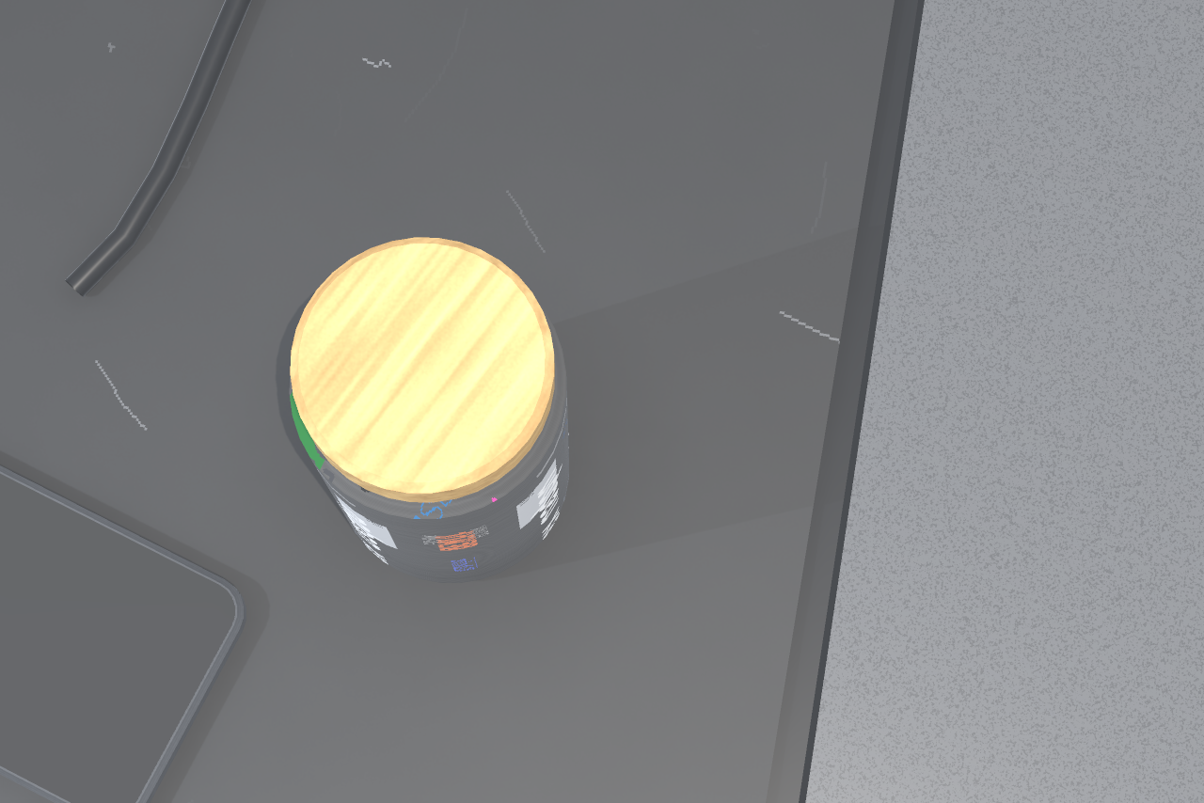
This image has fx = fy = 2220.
Q1. Of the two, the jar @ column 435, row 407 and the point at column 1135, row 126, which is closest to the camera? Answer in a sentence.
A1. The jar @ column 435, row 407 is nearer the lens.

Q2. What distance is there between the jar @ column 435, row 407 and the point at column 488, row 434? Tell me briefly.
A2. approx 1.3 centimeters

Q3. Of the point at column 928, row 312 and the point at column 323, row 459, which one is farther from the camera? Answer in a sentence.
A3. The point at column 928, row 312 is deeper.

